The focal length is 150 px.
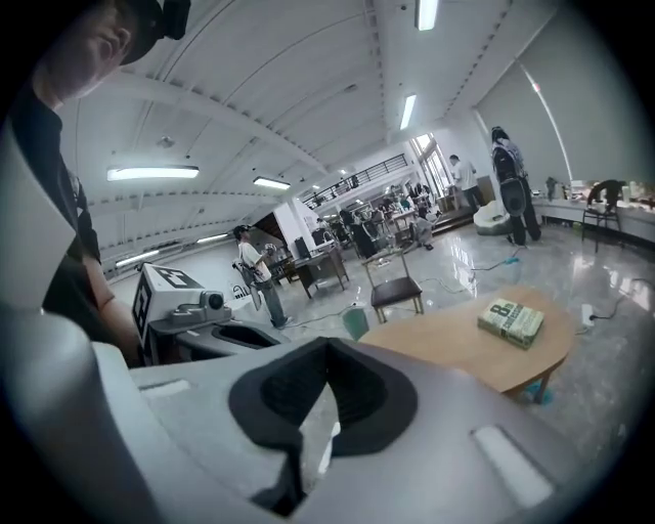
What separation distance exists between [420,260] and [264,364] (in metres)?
3.035

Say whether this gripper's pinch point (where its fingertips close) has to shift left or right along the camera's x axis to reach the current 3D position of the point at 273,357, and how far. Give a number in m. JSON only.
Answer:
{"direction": "left", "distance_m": 0.023}

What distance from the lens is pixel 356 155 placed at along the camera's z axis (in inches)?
151.47

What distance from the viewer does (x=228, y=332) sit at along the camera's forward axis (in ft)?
0.443

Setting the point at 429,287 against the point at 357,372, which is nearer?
the point at 357,372

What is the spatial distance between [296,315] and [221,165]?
9.684ft

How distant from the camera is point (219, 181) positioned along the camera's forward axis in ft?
8.324

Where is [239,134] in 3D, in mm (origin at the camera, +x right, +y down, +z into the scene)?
(-1289, -1822, 1700)

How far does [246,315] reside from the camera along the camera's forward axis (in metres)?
2.260

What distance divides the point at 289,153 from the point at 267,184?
0.862 m

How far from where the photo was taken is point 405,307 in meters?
1.552

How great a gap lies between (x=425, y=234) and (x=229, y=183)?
4.398 m

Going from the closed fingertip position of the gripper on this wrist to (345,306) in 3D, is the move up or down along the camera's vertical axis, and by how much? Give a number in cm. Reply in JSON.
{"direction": "down", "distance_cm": 63.6}

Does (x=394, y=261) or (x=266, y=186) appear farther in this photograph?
(x=266, y=186)

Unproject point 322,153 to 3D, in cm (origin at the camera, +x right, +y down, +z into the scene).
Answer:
(-13.0, -259.2, 332.7)

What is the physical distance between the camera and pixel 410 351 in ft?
1.863

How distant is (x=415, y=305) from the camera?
4.552ft

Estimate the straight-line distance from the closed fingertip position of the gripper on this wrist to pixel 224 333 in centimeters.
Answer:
10.4

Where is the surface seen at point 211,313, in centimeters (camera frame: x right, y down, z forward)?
(-12.5, 5.9, 13.7)

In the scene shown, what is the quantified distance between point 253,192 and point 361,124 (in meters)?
3.180

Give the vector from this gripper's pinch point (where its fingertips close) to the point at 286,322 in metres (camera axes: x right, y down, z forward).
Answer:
(-0.693, 1.009, 2.298)

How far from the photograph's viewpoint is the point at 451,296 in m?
1.356

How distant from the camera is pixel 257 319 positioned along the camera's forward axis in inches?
94.56

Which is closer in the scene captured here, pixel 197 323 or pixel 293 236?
pixel 197 323

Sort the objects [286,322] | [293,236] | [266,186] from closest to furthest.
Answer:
[286,322], [266,186], [293,236]

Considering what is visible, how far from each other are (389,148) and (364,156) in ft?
2.478

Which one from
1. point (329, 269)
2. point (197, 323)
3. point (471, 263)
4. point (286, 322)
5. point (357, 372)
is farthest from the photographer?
point (329, 269)
